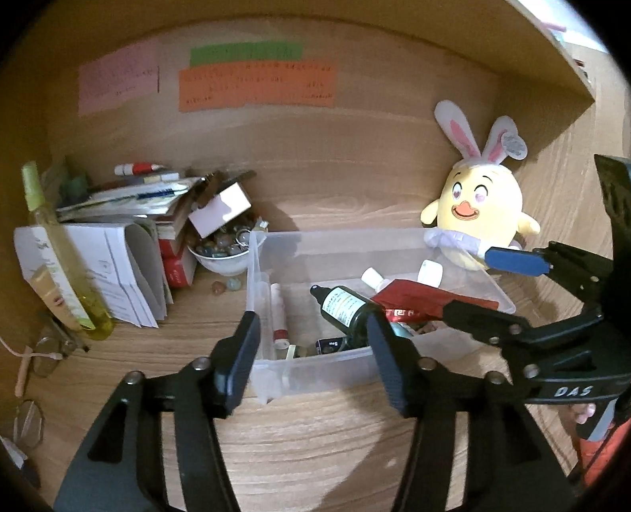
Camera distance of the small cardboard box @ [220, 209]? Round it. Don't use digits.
twenty-seven centimetres

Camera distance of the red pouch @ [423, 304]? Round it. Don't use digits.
twenty-two centimetres

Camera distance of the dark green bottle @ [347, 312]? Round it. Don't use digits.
twenty-two centimetres

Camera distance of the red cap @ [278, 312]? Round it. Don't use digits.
twenty-six centimetres

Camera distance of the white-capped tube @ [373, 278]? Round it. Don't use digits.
thirty centimetres

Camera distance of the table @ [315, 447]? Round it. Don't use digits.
sixteen centimetres

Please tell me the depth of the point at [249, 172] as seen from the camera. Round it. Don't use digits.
thirty-two centimetres

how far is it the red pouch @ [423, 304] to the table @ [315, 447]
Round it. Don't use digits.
sixteen centimetres

